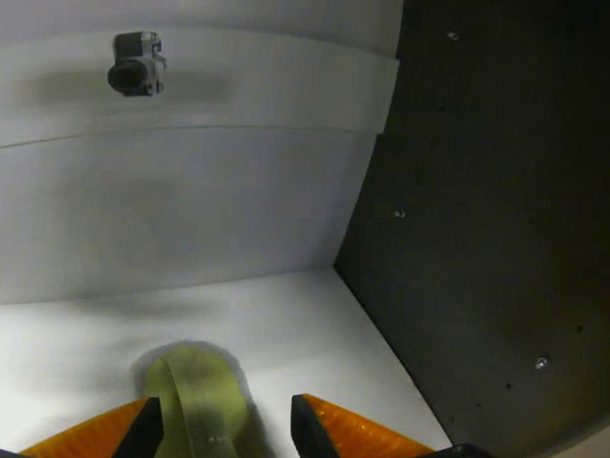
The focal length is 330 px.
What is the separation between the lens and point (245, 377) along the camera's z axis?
0.733 ft

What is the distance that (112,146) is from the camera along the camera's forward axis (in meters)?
0.172

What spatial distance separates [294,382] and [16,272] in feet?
0.847

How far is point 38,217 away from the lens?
17.1 cm

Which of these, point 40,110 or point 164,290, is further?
point 164,290

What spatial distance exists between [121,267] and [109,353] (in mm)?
85

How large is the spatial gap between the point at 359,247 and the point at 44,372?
1.034 feet

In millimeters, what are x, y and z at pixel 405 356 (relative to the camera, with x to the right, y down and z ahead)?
(97, 126, 261)

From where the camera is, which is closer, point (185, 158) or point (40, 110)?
point (40, 110)

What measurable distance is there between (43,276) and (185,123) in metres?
0.189

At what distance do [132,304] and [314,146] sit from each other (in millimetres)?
223

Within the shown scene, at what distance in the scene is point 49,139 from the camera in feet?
0.478

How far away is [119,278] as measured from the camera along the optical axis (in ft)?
0.795

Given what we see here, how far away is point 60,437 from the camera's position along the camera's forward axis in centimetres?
6.8

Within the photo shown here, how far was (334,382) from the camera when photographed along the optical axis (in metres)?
0.244

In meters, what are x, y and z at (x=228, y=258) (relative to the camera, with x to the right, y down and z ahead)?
(-0.070, 0.030, 0.287)

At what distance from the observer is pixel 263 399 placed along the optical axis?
0.211 metres

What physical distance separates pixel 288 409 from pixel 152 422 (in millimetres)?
127

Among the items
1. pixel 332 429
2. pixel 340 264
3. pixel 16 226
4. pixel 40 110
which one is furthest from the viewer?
pixel 340 264

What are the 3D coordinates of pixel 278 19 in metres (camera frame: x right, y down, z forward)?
(-0.006, -0.155, 0.169)

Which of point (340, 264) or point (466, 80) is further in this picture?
point (340, 264)

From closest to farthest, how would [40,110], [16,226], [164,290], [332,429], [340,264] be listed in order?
[332,429] < [40,110] < [16,226] < [164,290] < [340,264]

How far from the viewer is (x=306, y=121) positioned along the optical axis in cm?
22.8
